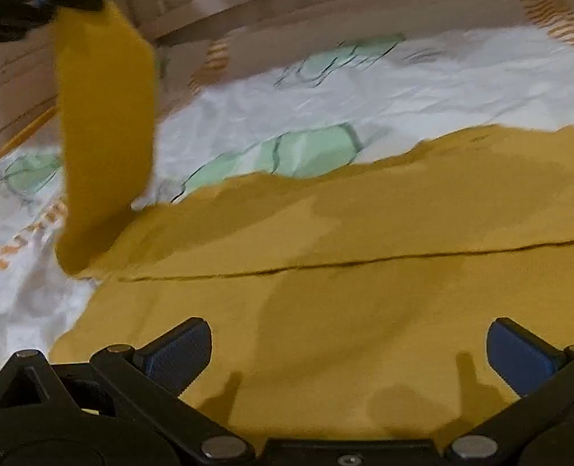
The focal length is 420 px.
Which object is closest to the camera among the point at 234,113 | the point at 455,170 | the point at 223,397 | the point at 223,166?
the point at 223,397

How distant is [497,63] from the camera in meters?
0.452

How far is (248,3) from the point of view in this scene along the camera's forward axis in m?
1.100

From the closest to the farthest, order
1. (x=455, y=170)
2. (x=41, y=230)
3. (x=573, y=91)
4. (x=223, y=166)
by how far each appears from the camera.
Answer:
(x=455, y=170) < (x=573, y=91) < (x=223, y=166) < (x=41, y=230)

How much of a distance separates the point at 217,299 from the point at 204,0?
113.2cm

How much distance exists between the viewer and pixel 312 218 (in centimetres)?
30.8

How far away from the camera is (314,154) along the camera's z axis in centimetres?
40.2

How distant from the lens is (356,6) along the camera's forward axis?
92.7cm

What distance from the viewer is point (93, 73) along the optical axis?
0.284m

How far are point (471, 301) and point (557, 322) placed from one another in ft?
0.142

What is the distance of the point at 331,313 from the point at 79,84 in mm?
245

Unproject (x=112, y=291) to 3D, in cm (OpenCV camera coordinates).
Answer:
(-14.6, 4.8, 33.0)

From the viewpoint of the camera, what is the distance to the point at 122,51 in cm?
29.2

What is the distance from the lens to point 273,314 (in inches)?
9.26

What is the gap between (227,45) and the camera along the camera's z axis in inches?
41.66

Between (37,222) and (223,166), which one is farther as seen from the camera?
(37,222)

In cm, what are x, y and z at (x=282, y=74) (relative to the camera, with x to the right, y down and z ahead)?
(-1.6, -31.1, 80.0)

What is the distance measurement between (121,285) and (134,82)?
0.164m

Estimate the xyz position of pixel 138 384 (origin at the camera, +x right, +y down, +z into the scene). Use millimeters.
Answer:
(-30, 30, 78)

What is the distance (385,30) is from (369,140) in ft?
1.859

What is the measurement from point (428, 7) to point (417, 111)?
0.574 meters

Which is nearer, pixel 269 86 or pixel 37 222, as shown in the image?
pixel 37 222

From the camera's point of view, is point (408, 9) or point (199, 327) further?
point (408, 9)
